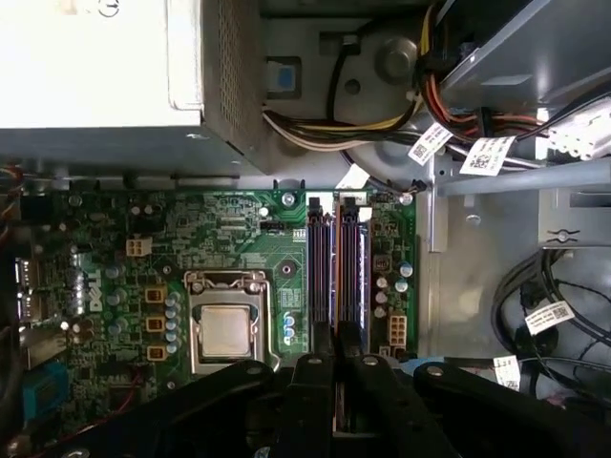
the power supply near x=96, y=77 distance from viewpoint (metres): 0.088
closer one (pixel x=62, y=121, pixel x=505, y=362): pixel x=62, y=121
true distance the power supply near x=96, y=77 to pixel x=295, y=101 (metres): 0.161
